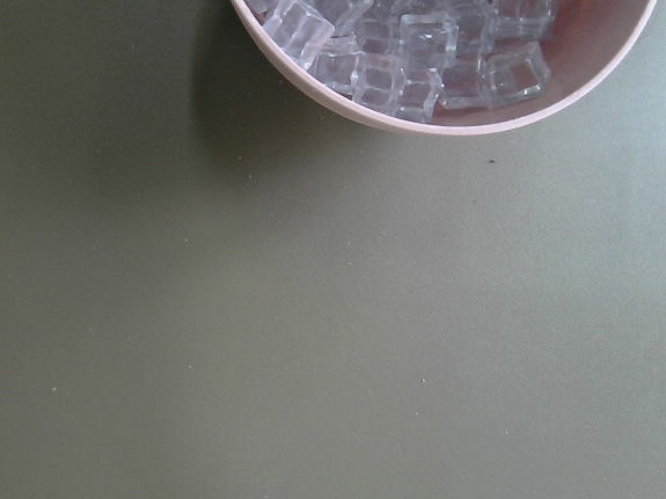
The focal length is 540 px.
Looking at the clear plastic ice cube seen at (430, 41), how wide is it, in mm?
26 millimetres
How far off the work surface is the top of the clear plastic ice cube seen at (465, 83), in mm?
60 millimetres
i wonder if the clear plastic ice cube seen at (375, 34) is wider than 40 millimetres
No
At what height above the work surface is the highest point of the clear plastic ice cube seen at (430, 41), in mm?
58 millimetres
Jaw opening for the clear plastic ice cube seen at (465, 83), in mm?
19 millimetres
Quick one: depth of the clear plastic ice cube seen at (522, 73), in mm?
246 millimetres
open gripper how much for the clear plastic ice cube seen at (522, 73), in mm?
27 millimetres
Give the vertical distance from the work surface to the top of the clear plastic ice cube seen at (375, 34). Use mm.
56 millimetres
